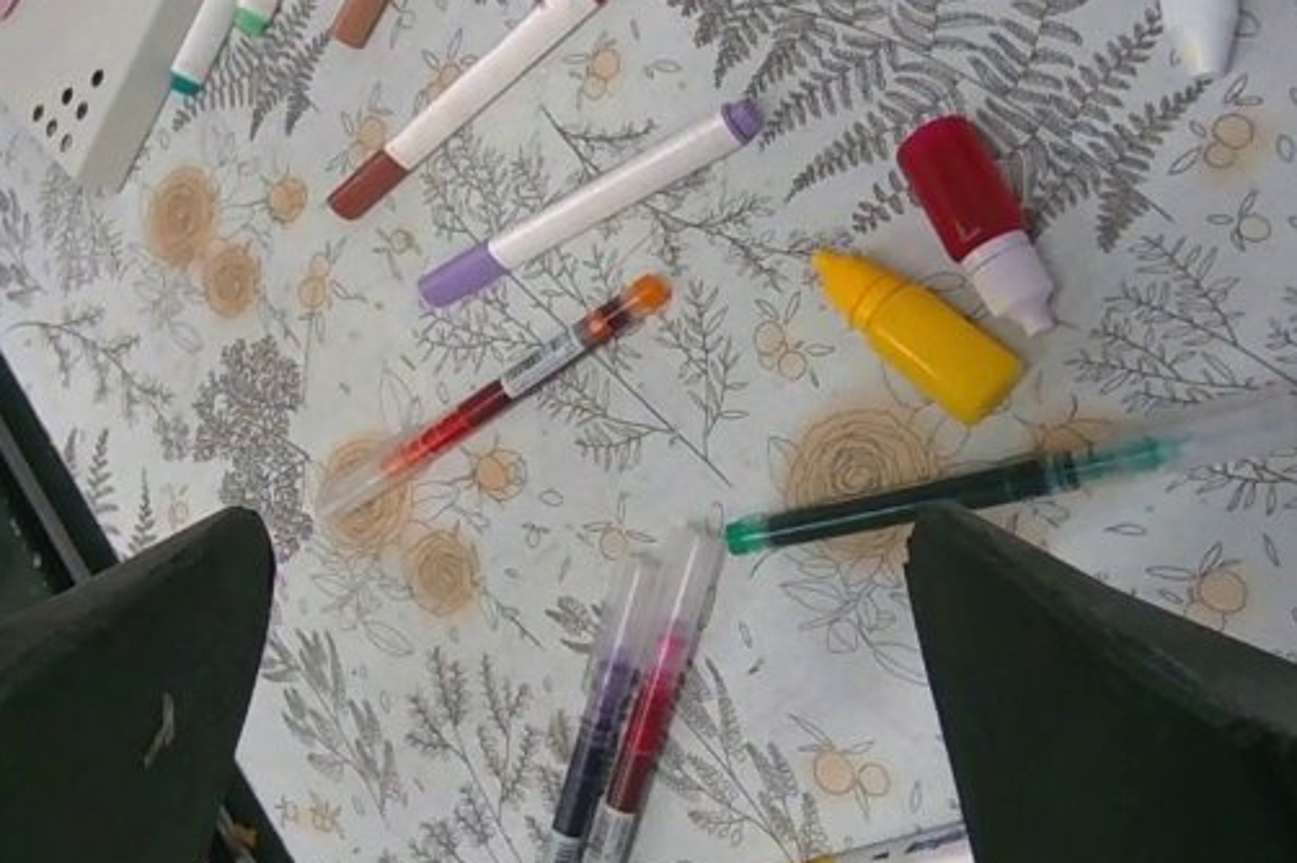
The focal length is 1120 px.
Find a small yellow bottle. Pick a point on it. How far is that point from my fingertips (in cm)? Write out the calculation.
Where the fingertips would meet: at (588, 530), depth ≈ 14.9 cm
Small yellow bottle: at (928, 342), depth ≈ 27.9 cm
Forward = object depth - fingertip depth = 27.9 - 14.9 = 13.0 cm
Right of the fingertips ≈ 8.4 cm
Down from the fingertips ≈ -3.1 cm
Distance = sqrt(forward^2 + right^2 + down^2) = sqrt(13.0^2 + 8.4^2 + (-3.1)^2) = 15.8 cm
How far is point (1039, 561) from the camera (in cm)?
11.8
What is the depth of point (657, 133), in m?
0.343
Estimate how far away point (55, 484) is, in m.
0.471
